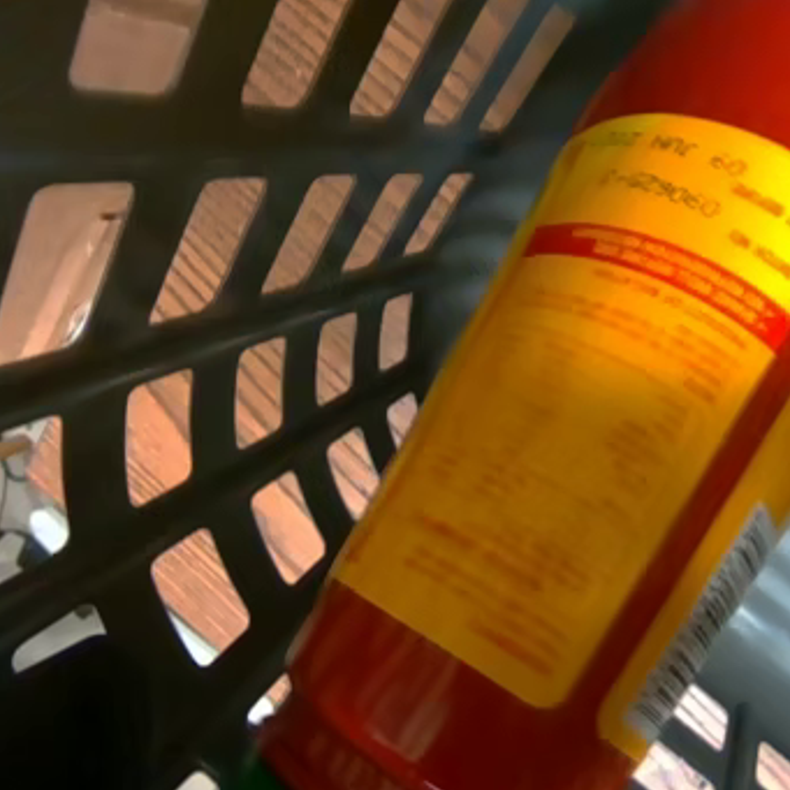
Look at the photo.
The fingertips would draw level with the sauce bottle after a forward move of 1 cm.
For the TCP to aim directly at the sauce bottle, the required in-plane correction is 3 cm right and 5 cm up.
